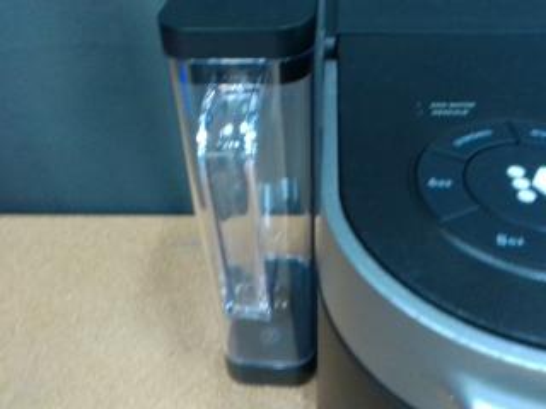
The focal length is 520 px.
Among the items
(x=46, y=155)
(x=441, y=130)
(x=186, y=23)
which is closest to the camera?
(x=441, y=130)

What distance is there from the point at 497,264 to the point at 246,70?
0.540ft

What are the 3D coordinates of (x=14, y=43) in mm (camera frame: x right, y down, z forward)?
(-258, -155, 508)

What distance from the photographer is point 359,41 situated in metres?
0.223

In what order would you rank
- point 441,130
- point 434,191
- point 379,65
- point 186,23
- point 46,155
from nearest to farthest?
point 434,191
point 441,130
point 379,65
point 186,23
point 46,155

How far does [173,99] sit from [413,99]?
38.8 cm

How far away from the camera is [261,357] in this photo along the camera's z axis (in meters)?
0.420

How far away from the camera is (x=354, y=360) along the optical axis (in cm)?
14.7

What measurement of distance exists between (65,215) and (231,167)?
0.447m

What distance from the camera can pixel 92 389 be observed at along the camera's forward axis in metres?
0.443

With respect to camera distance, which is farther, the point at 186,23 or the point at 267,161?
the point at 267,161

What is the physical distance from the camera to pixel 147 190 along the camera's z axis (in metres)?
0.604

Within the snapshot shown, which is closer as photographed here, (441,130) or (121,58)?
(441,130)

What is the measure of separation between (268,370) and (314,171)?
0.645ft

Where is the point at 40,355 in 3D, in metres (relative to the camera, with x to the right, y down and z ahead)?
(-0.215, 0.135, 0.470)

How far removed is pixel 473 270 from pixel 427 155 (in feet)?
0.149

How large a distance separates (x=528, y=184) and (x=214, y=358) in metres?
0.368

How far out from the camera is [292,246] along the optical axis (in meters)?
0.338

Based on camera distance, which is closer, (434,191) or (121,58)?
(434,191)

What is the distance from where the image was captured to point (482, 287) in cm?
12.0

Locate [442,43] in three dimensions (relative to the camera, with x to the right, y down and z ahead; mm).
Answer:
(67, -67, 218)

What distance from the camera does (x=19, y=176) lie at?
606 mm

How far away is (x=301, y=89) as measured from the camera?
26.5 centimetres
